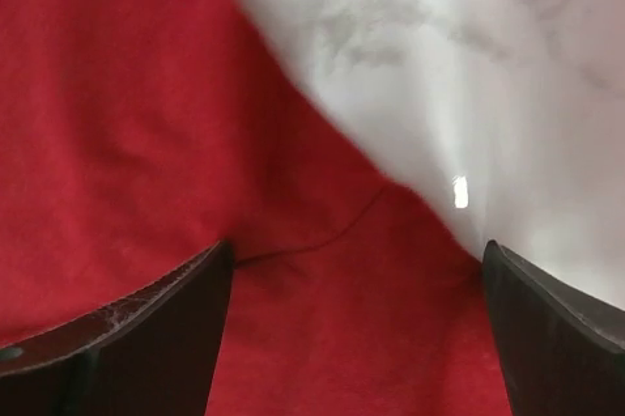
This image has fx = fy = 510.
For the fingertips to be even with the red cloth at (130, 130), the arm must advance three centimetres.
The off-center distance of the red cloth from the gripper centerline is seven centimetres to the left.
